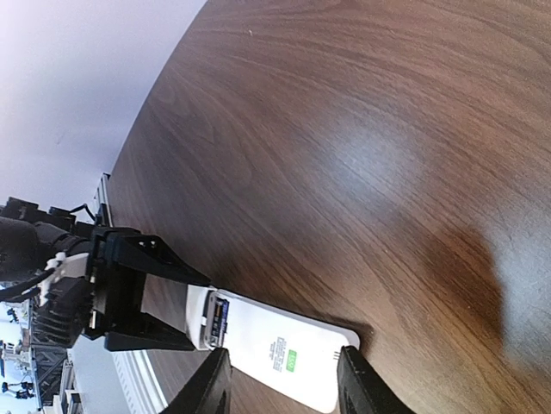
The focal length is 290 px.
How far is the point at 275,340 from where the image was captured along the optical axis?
18.1cm

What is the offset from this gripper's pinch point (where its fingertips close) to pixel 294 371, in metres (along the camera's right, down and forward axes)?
(0.008, 0.051, 0.073)

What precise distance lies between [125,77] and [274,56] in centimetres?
42.1

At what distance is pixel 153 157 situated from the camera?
16.87 inches

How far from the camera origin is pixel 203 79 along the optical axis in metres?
0.378

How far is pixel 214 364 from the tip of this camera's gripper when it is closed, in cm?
2.6

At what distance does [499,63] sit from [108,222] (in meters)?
0.634

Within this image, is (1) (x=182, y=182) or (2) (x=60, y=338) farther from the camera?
(1) (x=182, y=182)

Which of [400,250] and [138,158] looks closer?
[400,250]

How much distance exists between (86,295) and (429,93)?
26.1 centimetres

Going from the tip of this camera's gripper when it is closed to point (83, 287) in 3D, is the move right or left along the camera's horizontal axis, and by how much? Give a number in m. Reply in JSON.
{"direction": "left", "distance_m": 0.129}

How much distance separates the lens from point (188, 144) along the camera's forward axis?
35.7 centimetres

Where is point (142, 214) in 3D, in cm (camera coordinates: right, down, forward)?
(-20.7, 1.4, 40.9)

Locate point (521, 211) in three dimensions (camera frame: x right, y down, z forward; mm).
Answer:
(127, 3, 117)

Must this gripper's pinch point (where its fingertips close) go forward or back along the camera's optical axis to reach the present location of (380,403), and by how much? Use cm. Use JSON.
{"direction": "back", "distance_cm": 3.5}

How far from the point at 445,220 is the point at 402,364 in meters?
0.086

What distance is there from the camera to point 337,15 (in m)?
0.237

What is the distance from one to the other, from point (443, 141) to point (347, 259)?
0.313 feet

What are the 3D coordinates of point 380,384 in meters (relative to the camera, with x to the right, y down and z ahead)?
(0.027, 0.048, 0.066)

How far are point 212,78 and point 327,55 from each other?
0.190 metres

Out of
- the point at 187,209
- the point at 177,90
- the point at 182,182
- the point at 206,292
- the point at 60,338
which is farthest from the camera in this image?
the point at 177,90

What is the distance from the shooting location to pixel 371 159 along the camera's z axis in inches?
7.32

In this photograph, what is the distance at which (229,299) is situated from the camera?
0.216 m

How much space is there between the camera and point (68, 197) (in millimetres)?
620

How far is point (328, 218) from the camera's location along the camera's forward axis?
198 millimetres

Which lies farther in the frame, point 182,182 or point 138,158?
point 138,158

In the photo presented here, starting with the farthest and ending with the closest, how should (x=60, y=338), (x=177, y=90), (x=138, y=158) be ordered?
(x=138, y=158) → (x=177, y=90) → (x=60, y=338)
